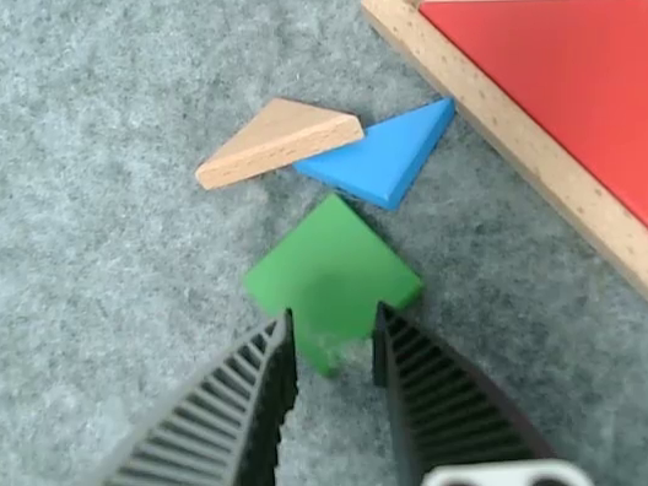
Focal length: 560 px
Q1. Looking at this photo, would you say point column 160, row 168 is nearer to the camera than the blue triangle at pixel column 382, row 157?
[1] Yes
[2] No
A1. 2

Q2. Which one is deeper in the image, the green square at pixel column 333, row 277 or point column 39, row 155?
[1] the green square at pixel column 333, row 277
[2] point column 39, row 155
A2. 2

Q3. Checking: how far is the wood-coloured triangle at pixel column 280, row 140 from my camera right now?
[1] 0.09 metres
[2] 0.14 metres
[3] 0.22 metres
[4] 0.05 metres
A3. 2

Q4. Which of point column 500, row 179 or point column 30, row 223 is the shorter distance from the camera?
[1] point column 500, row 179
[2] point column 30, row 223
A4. 1

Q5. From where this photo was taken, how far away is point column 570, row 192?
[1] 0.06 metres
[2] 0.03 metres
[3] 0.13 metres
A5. 3

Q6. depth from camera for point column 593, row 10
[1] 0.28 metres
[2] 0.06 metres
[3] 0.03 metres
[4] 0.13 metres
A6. 4

